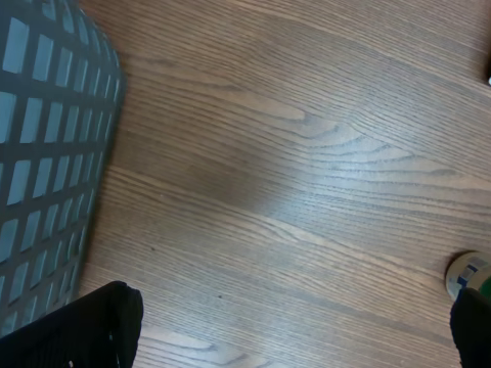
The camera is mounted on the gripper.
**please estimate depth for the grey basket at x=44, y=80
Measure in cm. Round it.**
19

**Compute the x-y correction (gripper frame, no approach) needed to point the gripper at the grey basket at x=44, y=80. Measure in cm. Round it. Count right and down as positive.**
[-14, -4]

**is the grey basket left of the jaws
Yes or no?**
yes

